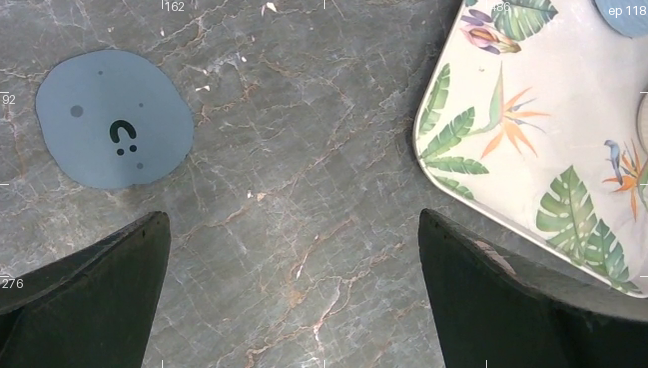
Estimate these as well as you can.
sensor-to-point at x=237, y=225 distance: 28.1 centimetres.
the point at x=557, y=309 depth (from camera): 7.3 centimetres.
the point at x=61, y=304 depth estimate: 7.9 centimetres.
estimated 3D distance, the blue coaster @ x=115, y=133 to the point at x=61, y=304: 19.4 centimetres.
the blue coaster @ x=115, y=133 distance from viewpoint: 24.9 centimetres.
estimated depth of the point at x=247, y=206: 28.3 centimetres.
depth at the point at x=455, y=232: 11.9 centimetres.
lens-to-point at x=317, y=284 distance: 30.4 centimetres.
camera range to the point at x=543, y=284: 8.6 centimetres.
